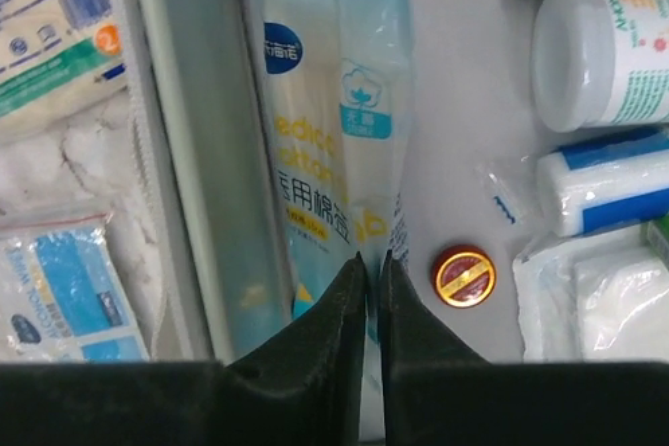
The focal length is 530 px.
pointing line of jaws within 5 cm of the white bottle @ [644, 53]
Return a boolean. false
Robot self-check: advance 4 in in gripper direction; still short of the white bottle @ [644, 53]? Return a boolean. false
